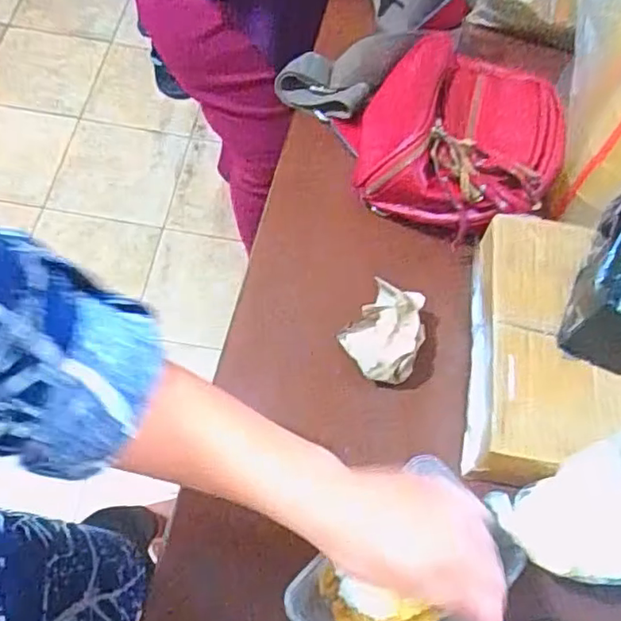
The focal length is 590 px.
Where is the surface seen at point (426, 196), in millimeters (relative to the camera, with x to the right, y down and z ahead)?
(117, -113, 601)

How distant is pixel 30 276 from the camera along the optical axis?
28.5 cm

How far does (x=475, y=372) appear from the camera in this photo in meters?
0.536

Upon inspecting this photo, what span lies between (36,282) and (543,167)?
48.7cm

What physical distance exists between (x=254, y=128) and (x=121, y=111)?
0.816m

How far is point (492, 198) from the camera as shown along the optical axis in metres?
0.586

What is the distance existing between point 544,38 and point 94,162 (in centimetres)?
116.6

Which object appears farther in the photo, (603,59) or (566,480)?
(603,59)

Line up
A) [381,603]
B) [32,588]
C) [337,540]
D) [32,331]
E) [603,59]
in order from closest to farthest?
[32,331]
[337,540]
[381,603]
[32,588]
[603,59]

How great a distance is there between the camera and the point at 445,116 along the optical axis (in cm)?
61.1

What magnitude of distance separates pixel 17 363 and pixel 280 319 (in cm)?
33.3

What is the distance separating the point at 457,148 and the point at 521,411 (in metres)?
0.264

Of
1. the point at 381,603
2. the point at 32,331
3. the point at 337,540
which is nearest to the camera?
the point at 32,331

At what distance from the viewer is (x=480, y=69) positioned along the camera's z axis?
668 mm

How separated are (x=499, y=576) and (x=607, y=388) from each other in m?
0.224

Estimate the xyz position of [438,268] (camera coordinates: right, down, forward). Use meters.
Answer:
(0.132, -0.042, 0.612)

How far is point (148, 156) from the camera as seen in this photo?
162.4cm

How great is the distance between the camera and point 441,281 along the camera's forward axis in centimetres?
60.3

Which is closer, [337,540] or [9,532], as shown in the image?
[337,540]

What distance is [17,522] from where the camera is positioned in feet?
1.690

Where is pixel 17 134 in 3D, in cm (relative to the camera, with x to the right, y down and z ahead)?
(-77.2, -45.8, 160.3)

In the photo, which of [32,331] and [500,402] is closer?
[32,331]

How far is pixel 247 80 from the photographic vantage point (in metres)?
0.946
